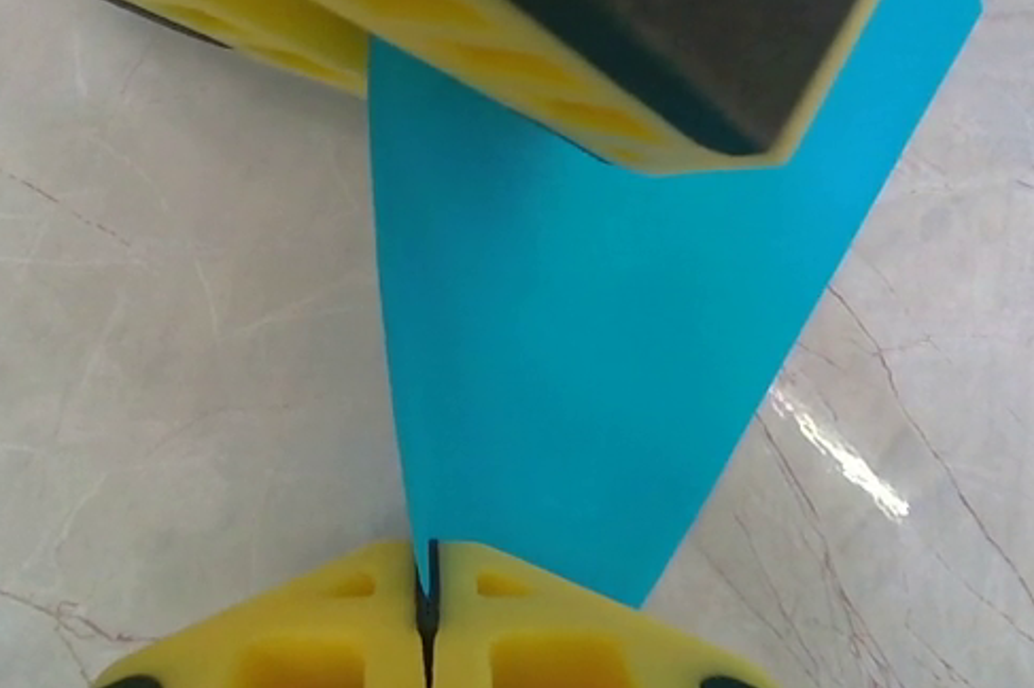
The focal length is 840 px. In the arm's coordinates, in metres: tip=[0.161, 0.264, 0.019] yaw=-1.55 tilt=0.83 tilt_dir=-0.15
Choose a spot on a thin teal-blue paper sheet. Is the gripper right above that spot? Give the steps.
Thin teal-blue paper sheet: pixel (593, 319)
Where the gripper would land: (411, 589)
Offset right in the image ≈ 0.026 m
Offset up in the image ≈ 0.035 m
Image right, in the arm's axes = (cos(yaw), sin(yaw)) = (cos(-1.55), sin(-1.55)) = (0.021, -1.000)
Image up, in the arm's axes = (-sin(yaw), cos(yaw)) = (1.000, 0.021)
Move = offset right × image right + offset up × image up = 0.026 × (0.021, -1.000) + 0.035 × (1.000, 0.021) = (0.036, -0.025) m
Target = tip + move = (0.161, 0.264) + (0.036, -0.025) = (0.197, 0.239) m
Distance to move = √(0.036² + (-0.025)²) = 0.044 m
Lined up (within 0.02 m)? 0.044 ≥ 0.02, so no
